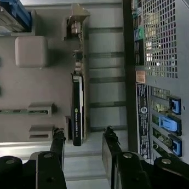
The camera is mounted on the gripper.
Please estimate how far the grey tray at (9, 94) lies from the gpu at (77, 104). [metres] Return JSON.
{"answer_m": 0.129}
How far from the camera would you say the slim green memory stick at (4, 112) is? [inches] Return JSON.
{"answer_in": 12.7}
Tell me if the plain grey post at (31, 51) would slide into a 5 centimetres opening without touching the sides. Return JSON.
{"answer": true}
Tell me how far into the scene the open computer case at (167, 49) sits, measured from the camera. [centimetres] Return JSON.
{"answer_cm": 22.3}
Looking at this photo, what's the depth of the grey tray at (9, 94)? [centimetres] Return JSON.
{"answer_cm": 33.9}
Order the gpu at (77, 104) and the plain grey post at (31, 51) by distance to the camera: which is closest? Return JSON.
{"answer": "plain grey post"}
